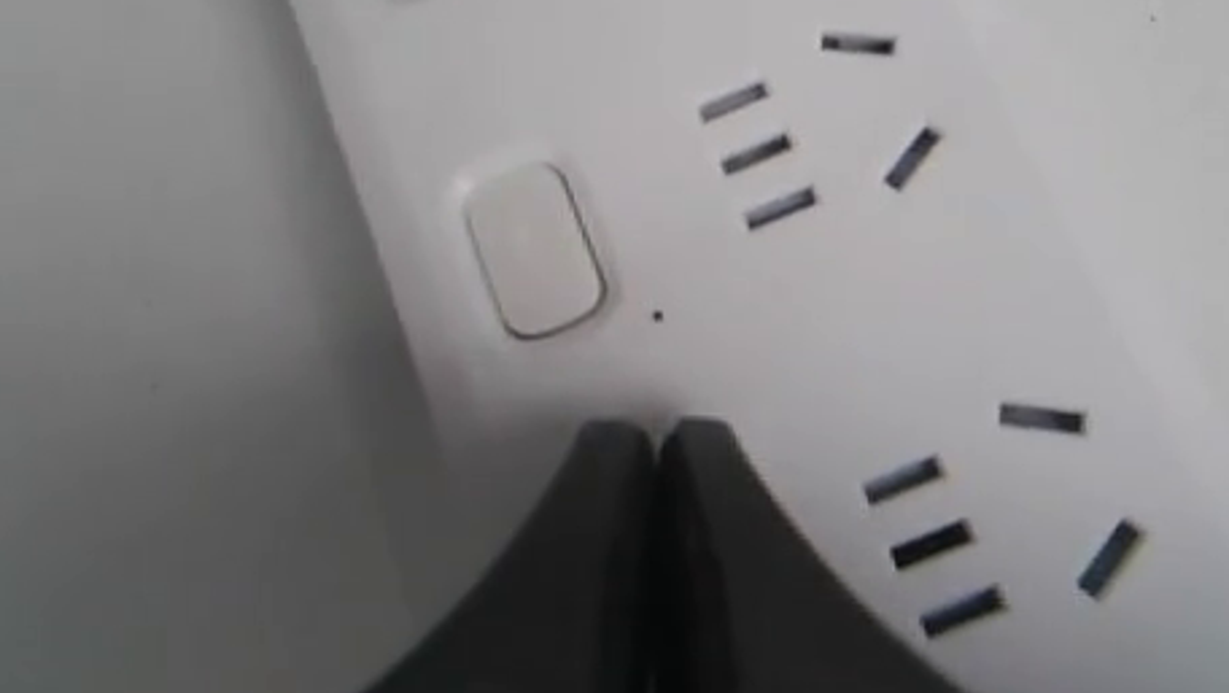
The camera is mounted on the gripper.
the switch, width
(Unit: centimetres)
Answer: about 1.1 centimeters
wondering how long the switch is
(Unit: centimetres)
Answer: about 1.6 centimeters
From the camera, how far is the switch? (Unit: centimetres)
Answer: about 12.7 centimeters
